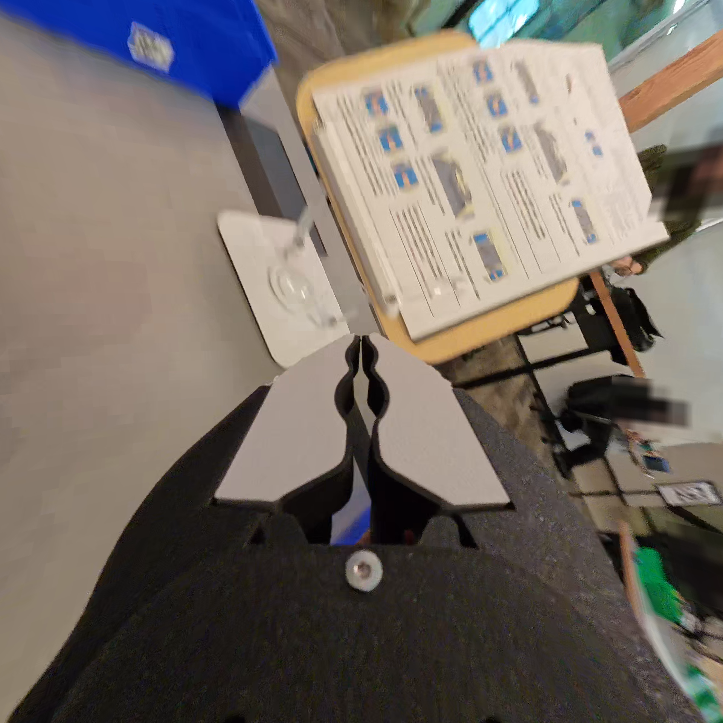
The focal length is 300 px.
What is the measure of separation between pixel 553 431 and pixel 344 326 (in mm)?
4356

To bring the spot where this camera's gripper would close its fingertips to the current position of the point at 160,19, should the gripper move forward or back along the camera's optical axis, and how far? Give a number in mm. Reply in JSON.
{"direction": "forward", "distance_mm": 199}

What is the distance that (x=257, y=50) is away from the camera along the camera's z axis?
0.414 m

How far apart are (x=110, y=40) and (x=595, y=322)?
1591 millimetres

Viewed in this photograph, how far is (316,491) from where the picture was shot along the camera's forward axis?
67 millimetres

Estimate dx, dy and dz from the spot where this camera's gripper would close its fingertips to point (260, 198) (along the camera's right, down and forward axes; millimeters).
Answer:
(-157, -243, 328)

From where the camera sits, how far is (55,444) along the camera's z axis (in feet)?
0.752

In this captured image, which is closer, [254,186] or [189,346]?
[189,346]

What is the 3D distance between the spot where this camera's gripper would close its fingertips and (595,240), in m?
0.371

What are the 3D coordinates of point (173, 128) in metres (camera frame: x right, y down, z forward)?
(-0.245, -0.304, 0.395)

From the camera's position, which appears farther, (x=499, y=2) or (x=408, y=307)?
(x=499, y=2)

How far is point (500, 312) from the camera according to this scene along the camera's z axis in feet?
1.100

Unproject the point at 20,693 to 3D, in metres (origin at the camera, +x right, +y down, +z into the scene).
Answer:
(-0.207, 0.202, 0.184)

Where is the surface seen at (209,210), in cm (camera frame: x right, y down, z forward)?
(-19.8, -19.7, 39.6)

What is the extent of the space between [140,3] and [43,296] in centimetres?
33.7

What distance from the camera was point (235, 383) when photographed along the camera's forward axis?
34.7 centimetres

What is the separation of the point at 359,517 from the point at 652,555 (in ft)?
7.839

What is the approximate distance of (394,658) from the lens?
4.1cm

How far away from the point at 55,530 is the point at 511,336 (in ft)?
15.137

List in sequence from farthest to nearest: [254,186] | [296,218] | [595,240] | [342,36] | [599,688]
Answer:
[342,36], [296,218], [254,186], [595,240], [599,688]

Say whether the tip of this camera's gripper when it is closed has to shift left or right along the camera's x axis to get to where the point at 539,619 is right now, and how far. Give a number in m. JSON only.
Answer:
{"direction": "right", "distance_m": 0.025}

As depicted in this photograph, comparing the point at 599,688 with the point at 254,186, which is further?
the point at 254,186

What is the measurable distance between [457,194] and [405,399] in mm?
329

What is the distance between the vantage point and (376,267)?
0.304m

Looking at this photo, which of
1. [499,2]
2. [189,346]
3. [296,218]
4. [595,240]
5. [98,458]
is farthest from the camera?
[499,2]

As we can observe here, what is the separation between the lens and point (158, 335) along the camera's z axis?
305mm

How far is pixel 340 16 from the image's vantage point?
3129 millimetres
